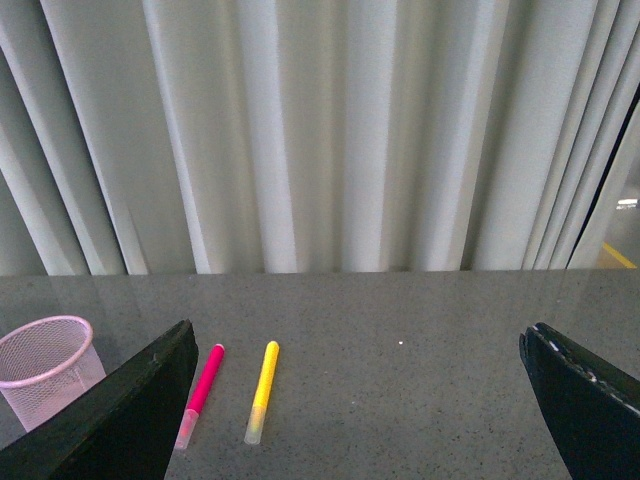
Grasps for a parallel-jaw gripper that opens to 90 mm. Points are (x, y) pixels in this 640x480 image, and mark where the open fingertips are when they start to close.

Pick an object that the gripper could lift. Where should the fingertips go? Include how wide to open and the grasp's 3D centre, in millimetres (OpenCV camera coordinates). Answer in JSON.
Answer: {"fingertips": [[250, 385], [281, 387]], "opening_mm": 35, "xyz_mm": [-62, 160, 449]}

